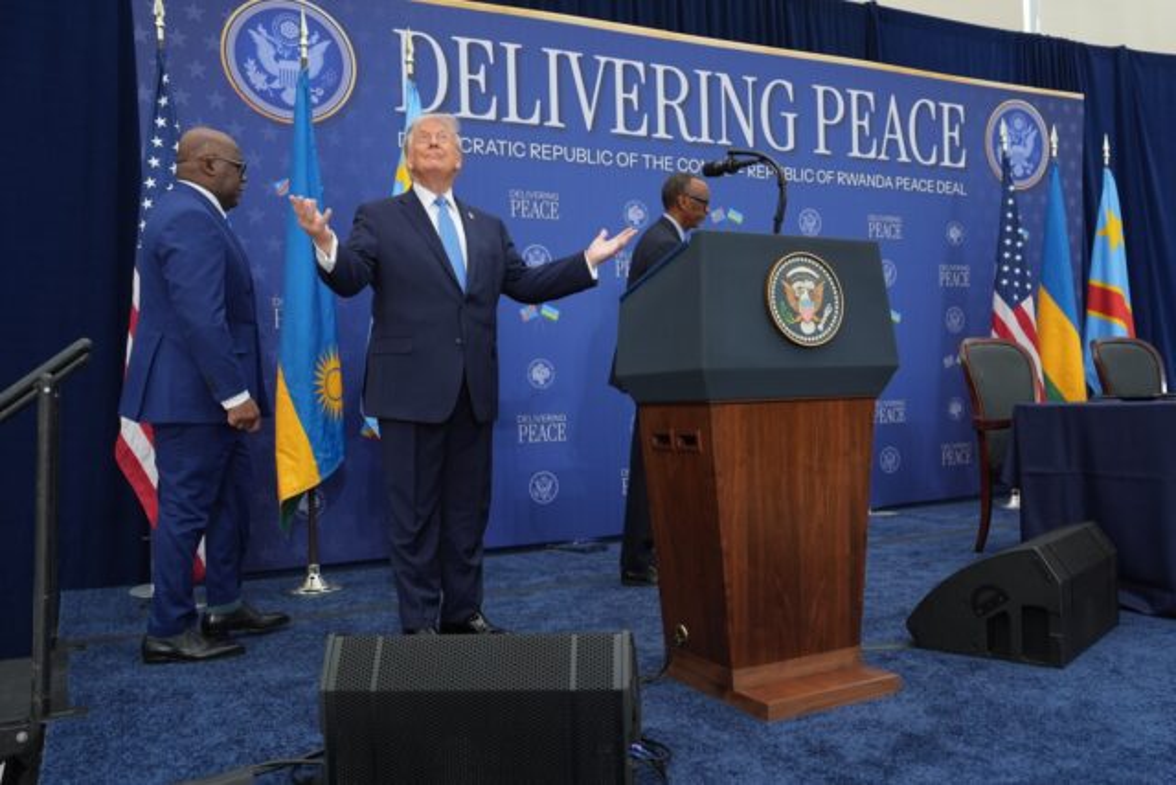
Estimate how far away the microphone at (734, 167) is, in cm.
304.1
